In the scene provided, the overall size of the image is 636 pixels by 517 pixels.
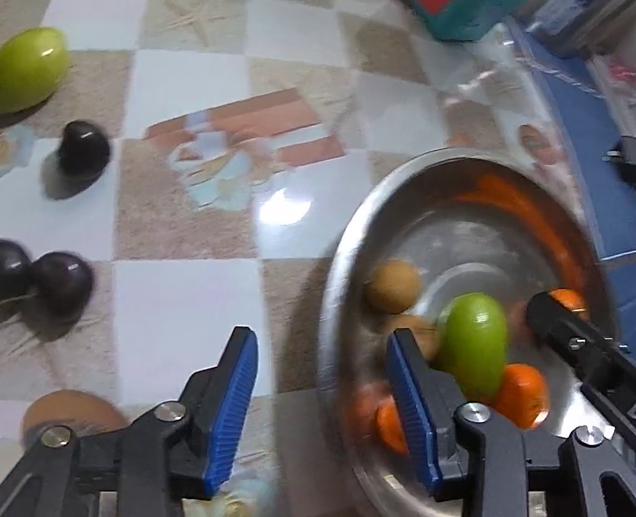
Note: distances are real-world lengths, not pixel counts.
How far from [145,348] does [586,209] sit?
1.191ft

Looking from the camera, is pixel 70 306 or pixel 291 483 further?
pixel 291 483

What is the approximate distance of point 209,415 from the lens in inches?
3.08

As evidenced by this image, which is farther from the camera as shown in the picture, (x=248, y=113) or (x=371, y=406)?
(x=248, y=113)

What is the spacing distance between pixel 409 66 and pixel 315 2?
85 mm

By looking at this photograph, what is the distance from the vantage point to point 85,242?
153 millimetres

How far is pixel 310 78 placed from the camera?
22.1cm

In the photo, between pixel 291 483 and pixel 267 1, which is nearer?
pixel 291 483

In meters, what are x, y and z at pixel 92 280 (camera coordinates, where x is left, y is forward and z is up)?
(0.090, 0.139, -0.010)

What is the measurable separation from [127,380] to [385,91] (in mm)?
224

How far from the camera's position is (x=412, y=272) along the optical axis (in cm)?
18.5

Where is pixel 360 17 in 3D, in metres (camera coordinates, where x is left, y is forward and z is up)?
(-0.032, 0.257, 0.181)

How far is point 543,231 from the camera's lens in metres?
0.242

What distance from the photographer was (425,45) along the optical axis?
0.276 meters

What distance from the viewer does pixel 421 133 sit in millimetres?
240

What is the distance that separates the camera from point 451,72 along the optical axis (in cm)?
27.8

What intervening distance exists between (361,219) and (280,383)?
0.080m
